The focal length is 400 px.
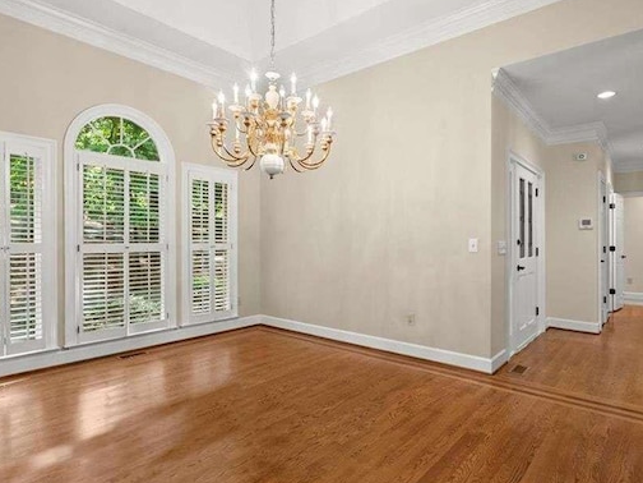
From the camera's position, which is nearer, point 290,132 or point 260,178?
point 290,132

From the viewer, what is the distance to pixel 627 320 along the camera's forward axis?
640cm

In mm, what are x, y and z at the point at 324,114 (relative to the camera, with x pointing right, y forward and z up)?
(49, 5211, 1661)

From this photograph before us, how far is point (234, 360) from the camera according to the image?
4.28m

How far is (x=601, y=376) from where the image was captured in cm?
364

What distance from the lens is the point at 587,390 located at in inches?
130

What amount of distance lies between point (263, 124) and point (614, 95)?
404 centimetres

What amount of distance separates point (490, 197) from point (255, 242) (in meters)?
3.52

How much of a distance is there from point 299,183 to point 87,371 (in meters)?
3.30

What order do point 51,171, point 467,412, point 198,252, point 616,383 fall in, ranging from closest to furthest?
point 467,412 → point 616,383 → point 51,171 → point 198,252

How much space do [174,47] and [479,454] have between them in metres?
5.14

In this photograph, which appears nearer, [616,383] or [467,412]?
[467,412]

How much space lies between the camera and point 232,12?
16.2 feet

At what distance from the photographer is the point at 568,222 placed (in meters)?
5.76

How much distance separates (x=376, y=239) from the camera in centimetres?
467

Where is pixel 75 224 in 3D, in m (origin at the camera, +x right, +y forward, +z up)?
(-2.55, 4.23, 0.18)

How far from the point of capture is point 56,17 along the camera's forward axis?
411 centimetres

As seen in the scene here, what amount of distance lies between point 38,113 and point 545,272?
6589 mm

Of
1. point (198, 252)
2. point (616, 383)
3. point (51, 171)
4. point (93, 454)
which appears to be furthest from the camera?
point (198, 252)

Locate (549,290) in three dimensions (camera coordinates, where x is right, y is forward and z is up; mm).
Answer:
(3487, 5886, -753)

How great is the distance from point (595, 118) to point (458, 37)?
2.62 meters

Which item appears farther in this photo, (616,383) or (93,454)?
(616,383)

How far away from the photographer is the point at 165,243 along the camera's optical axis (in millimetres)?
4947
